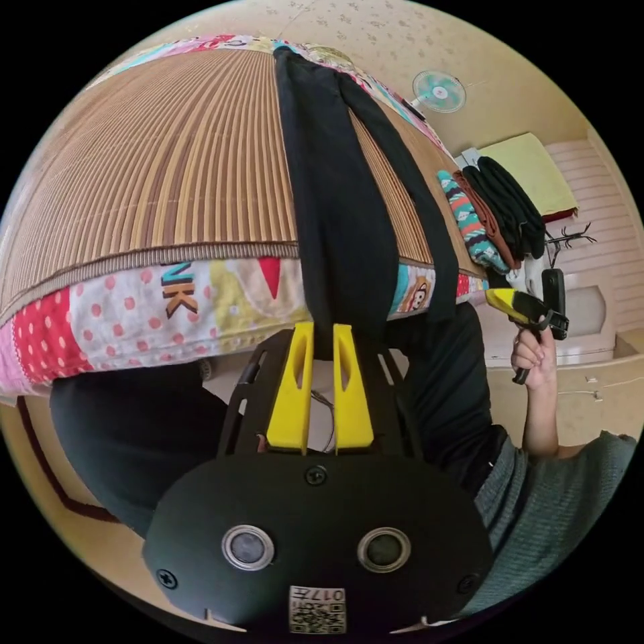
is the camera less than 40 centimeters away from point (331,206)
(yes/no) yes
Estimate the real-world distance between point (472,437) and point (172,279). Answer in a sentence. A string stretched from point (472,437) to point (172,279) would measure 52.0 centimeters.
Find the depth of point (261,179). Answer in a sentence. Point (261,179) sits 14.0 centimeters from the camera.
